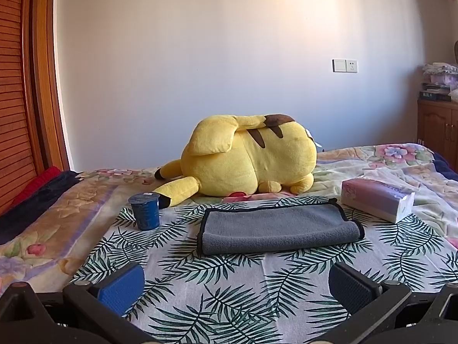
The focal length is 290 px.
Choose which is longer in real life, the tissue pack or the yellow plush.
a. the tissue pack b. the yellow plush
b

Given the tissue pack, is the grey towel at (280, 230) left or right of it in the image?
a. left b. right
a

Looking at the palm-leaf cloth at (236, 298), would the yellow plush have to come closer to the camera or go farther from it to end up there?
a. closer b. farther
a

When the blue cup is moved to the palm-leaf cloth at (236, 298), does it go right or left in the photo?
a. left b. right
b

